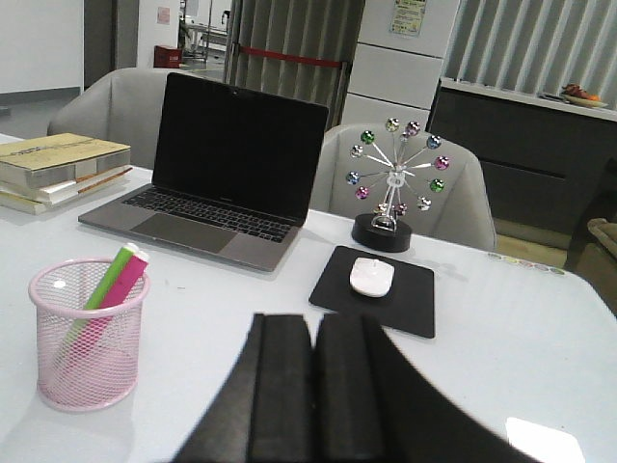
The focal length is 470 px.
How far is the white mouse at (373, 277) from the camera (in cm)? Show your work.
Physical size ≈ 5.8 cm
Edges: (351, 270), (391, 284)
Size in the image = √((391 - 351)² + (284 - 270)²) = 42 px
Distance = focal length × physical size / size in the image = 470 × 5.8 / 42 = 64.9 cm
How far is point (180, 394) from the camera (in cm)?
42.9
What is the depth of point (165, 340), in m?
0.494
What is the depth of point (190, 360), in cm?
47.3
